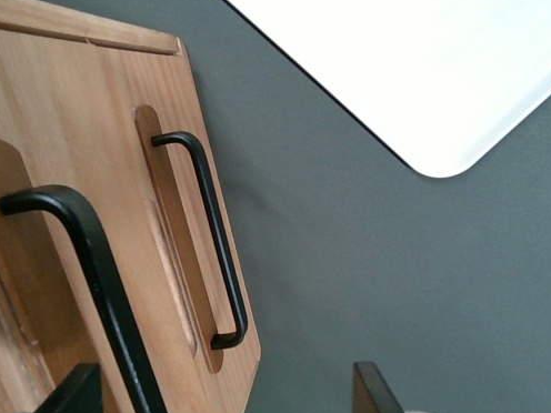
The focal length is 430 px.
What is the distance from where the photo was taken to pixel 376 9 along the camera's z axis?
36.2 cm

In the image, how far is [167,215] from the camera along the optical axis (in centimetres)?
28.9

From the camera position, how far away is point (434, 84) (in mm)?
372

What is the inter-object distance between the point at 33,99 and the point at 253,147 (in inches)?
9.80

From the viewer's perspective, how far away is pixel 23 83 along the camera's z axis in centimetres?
17.6

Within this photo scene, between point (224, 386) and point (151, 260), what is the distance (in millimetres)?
148

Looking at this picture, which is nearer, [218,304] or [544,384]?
[218,304]

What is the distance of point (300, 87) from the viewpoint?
0.392 meters

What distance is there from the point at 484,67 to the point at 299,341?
31.8 cm

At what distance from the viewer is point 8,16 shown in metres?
0.177

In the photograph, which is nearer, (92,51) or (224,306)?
(92,51)

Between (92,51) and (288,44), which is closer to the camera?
(92,51)

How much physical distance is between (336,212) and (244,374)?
179 millimetres

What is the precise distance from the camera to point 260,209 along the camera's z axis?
43.1cm

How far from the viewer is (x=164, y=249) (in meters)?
0.279

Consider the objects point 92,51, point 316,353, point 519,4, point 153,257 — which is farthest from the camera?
point 316,353

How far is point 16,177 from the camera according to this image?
0.520 feet

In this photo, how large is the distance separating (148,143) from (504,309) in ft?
1.193

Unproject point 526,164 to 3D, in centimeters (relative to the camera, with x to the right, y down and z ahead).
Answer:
(21.5, -3.6, 38.1)

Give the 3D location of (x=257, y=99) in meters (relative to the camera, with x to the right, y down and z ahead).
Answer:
(-0.018, -0.099, 0.402)

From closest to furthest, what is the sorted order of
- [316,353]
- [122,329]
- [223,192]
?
[122,329] → [223,192] → [316,353]

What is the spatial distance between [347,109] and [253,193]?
0.391 feet

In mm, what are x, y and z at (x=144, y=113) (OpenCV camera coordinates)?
(-88, -62, 285)
